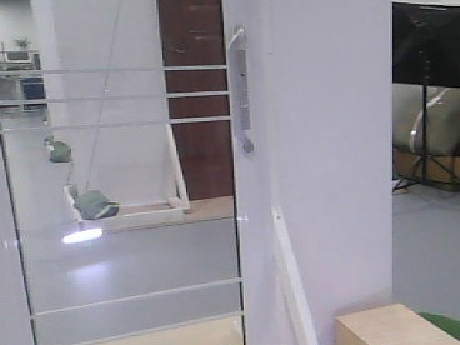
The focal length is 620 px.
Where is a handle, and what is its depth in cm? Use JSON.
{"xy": [236, 49], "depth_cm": 165.4}
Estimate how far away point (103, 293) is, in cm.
160.9
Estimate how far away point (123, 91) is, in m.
1.553
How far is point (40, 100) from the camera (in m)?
1.463
